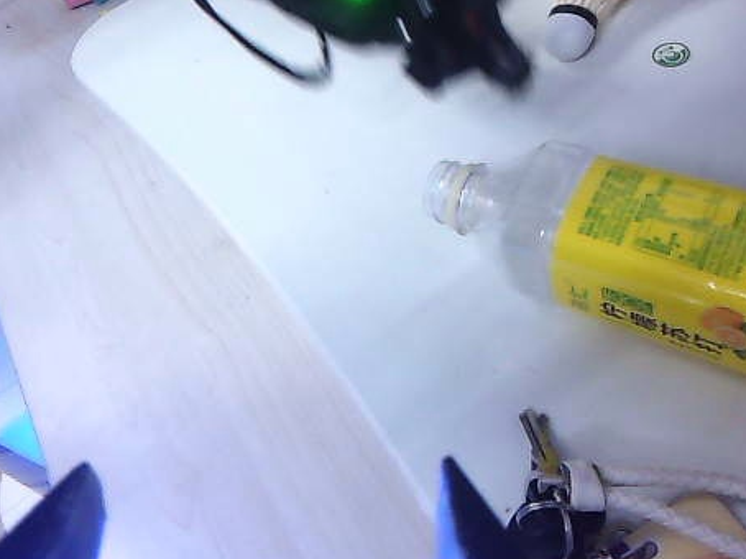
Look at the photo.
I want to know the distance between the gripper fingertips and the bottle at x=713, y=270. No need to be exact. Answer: The fingertips are 21 cm from the bottle at x=713, y=270.
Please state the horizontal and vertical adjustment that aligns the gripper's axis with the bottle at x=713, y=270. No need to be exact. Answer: The alignment correction needed for the bottle at x=713, y=270 in the gripper frame is 13 cm right and 8 cm down.
